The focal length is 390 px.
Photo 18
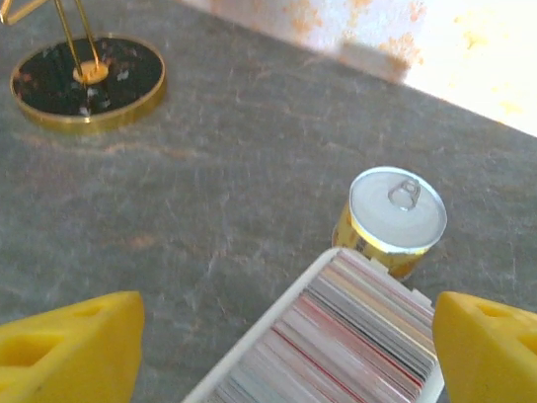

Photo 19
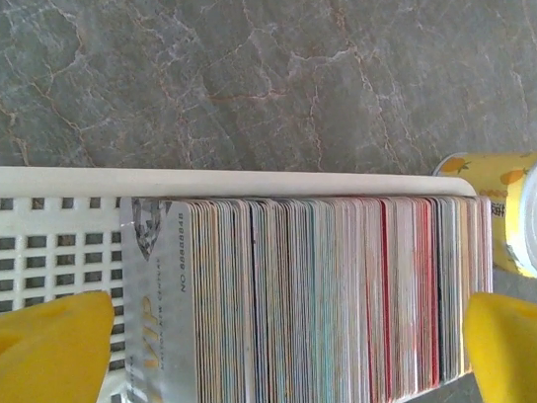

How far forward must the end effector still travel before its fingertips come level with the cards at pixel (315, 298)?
3.5 cm.
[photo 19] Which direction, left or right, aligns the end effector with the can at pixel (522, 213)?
Right.
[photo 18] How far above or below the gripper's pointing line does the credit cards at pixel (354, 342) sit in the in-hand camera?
Down: 11.9 cm.
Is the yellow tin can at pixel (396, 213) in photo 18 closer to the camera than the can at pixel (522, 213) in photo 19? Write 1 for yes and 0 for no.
0
